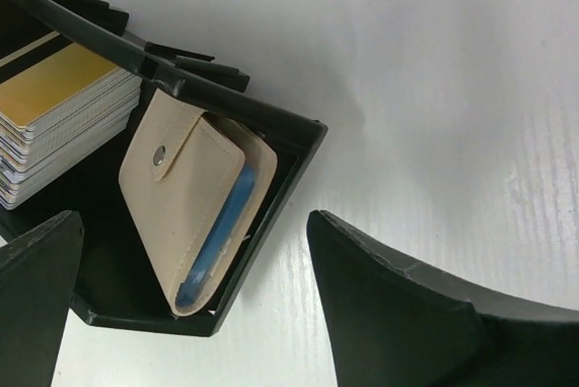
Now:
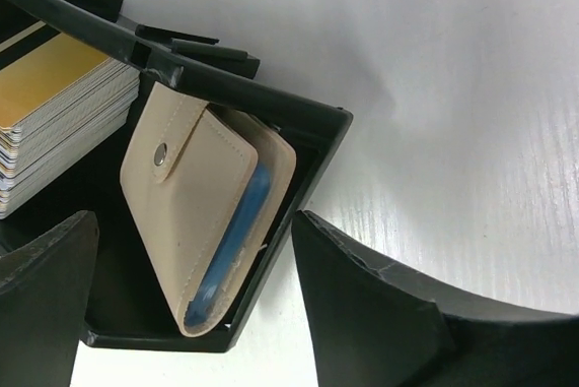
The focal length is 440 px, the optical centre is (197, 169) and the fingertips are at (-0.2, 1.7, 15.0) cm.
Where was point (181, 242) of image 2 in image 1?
[174, 231]
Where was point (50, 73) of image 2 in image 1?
[61, 79]
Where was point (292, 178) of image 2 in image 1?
[273, 179]
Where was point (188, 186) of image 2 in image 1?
[182, 183]
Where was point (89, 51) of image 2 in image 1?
[99, 61]
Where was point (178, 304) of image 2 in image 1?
[171, 285]
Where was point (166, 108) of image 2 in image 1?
[166, 114]
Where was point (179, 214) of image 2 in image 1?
[173, 208]
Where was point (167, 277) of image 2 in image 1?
[161, 262]
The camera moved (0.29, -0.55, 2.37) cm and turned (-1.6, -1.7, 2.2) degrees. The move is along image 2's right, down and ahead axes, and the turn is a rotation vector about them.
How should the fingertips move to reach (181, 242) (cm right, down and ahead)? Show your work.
In image 1: (174, 231)
Lens distortion: small
Corrected for the turn = (174, 231) rotated by (1.6, 1.7, -2.2) degrees = (189, 219)
Disparity in y = 219 - 242 = -23 px
Pixels from centre = 219 - 169 = 50 px
Depth = (focal length * move down - pixels from centre * move ahead) / disparity = (440 * (-0.55) - 50 * 2.37) / (-23) = (-242 - 118.5) / (-23) = -360.5 / (-23) = 15.7 cm
Right of the camera = (x - centre x) * depth / focal length = (181 - 197) * 15.7 / 440 = -0.6 cm
Down from the camera = (y - centre y) * depth / focal length = (242 - 169) * 15.7 / 440 = 2.6 cm
Offset = (right, down, depth) - fingertips = (-0.6, 2.6, 15.7) - (-0.2, 1.7, 15.0) = (-0.4, 0.9, 0.7) cm
If I closed now, would that point be between the fingertips? maybe
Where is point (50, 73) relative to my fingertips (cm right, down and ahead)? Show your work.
In image 1: (61, 79)
Lens distortion: small
Corrected for the turn = (61, 79) rotated by (1.6, 1.7, -2.2) degrees = (71, 72)
Disparity in x = 71 - 50 = 21 px
Pixels from centre = 71 - 197 = -126 px
Depth = (focal length * move right - pixels from centre * move ahead) / disparity = (440 * 0.29 - (-126) * 2.37) / 21 = (127.6 - (-298.62)) / 21 = 426.22 / 21 = 20.3 cm
Right of the camera = (x - centre x) * depth / focal length = (50 - 197) * 20.3 / 440 = -6.8 cm
Down from the camera = (y - centre y) * depth / focal length = (73 - 169) * 20.3 / 440 = -4.4 cm
Offset = (right, down, depth) - fingertips = (-6.8, -4.4, 20.3) - (-0.2, 1.7, 15.0) = (-6.6, -6.1, 5.3) cm
If I closed now, would that point be between the fingertips? no
